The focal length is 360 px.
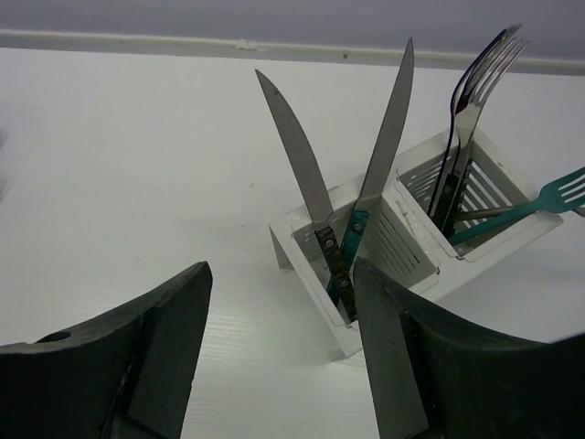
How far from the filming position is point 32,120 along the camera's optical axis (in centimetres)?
45.4

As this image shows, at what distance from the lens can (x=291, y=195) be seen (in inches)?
16.21

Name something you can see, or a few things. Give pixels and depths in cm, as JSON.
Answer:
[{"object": "white slatted caddy", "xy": [402, 242], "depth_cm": 27.7}, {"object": "teal fork", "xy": [539, 201], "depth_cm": 25.3}]

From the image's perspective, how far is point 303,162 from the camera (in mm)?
225

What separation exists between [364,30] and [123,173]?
359 mm

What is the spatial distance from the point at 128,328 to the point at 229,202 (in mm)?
335

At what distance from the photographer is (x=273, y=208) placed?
40.5cm

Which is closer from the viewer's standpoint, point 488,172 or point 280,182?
point 488,172

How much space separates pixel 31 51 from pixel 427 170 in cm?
55.1

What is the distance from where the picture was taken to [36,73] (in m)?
0.482

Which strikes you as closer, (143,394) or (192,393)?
(143,394)

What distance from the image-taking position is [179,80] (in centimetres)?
47.5

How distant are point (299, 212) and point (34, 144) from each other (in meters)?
0.380

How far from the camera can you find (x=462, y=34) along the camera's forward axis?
1.540 ft

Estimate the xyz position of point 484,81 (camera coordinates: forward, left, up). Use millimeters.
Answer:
(241, -129, 95)

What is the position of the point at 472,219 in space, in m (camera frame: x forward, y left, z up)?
(0.296, -0.146, 0.002)

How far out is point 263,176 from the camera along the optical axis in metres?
0.421

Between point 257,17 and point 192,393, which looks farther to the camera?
point 257,17
